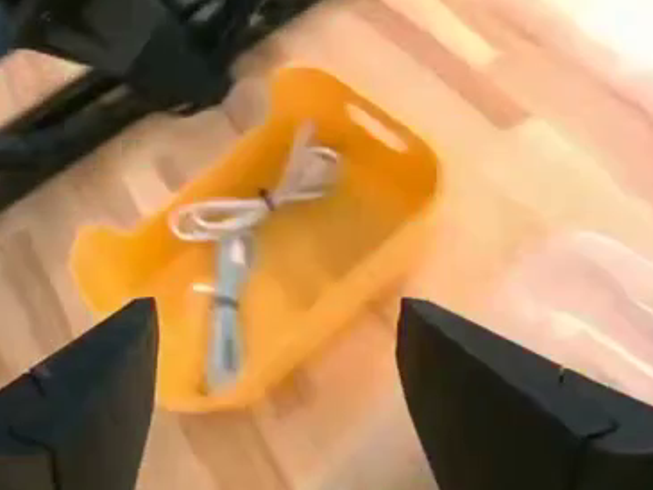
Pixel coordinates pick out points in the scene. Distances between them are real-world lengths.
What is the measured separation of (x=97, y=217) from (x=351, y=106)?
0.219m

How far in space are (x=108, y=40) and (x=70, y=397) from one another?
0.195m

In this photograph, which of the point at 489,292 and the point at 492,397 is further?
the point at 489,292

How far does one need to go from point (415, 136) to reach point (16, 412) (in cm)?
30.4

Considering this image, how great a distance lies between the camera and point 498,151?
41.4 centimetres

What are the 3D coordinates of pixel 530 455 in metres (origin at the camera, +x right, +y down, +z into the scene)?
(0.023, 0.024, 0.072)

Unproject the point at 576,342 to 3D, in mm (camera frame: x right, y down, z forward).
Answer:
(138, 54, 351)

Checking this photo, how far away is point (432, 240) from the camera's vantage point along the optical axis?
391 mm

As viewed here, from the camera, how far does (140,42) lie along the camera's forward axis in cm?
22.6

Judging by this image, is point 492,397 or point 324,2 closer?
point 492,397

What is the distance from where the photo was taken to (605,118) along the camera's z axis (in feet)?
1.353

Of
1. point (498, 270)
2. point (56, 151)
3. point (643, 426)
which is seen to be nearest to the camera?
point (643, 426)

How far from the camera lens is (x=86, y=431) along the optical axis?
65 millimetres

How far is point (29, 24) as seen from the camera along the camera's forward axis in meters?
0.195

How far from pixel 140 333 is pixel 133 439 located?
0.052 ft

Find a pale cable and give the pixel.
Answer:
[237,224]

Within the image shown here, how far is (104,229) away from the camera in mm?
360

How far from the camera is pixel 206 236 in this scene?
40.7 cm
